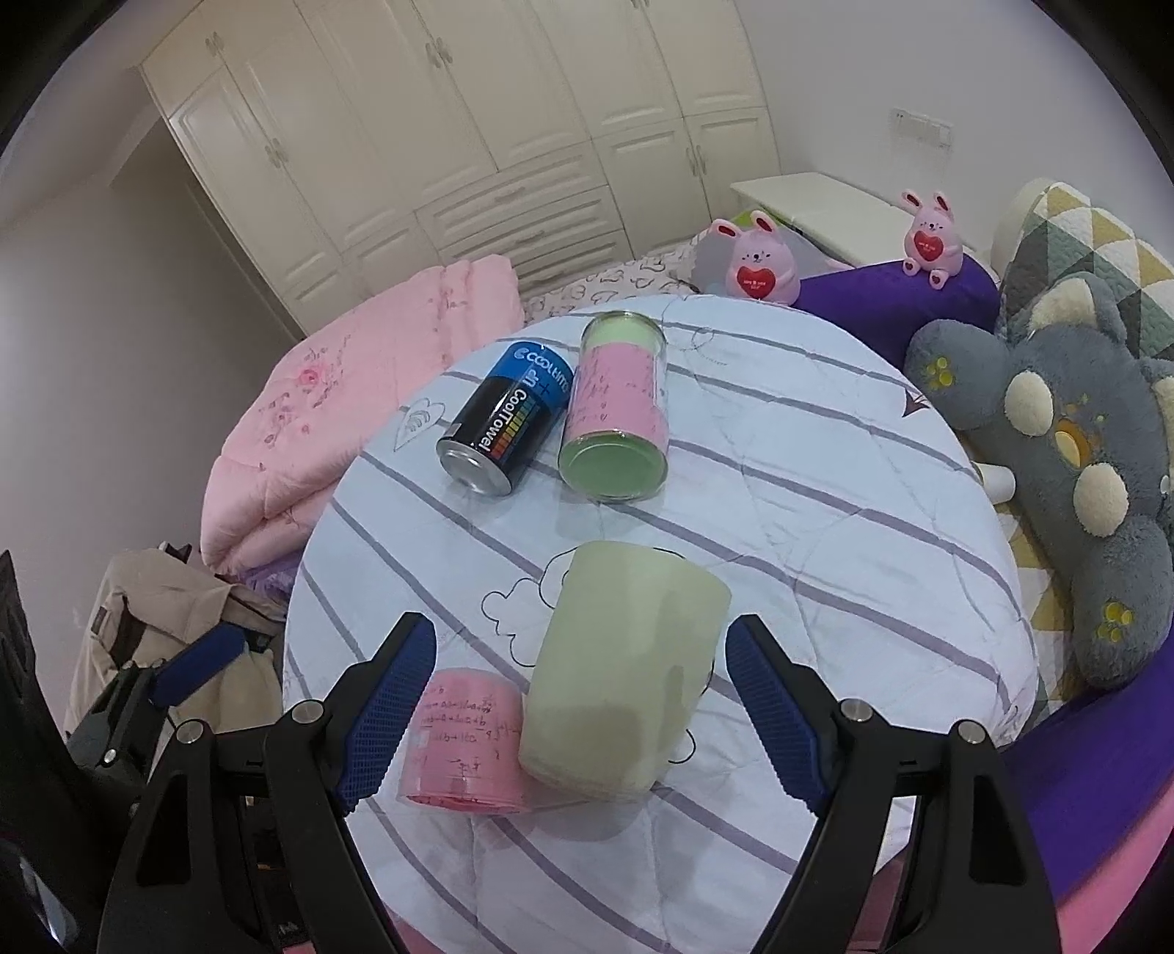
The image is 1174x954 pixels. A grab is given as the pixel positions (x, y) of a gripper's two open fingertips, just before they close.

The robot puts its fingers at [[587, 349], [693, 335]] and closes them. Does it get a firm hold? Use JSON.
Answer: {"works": false, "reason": "off_balance"}

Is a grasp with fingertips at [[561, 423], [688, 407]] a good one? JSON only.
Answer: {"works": true}

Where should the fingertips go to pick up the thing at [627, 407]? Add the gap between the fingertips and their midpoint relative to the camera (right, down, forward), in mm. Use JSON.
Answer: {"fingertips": [[564, 404], [687, 387]], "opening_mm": 88, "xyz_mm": [31, -73, 302]}

